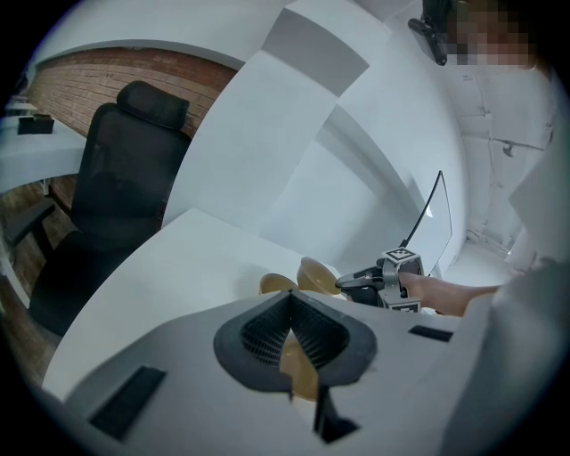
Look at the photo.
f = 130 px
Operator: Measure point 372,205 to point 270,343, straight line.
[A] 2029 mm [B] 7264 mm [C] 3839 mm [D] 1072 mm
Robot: [D]
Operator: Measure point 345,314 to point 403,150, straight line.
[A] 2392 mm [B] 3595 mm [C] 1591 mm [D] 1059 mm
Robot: [D]
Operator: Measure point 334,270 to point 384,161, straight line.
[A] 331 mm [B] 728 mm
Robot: [B]
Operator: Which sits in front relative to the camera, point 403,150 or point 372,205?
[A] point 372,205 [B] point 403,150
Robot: [B]
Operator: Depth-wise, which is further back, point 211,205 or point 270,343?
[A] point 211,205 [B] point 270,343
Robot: [A]
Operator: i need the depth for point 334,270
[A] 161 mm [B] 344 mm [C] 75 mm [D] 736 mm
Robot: [D]
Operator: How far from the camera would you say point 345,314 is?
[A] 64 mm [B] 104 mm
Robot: [A]
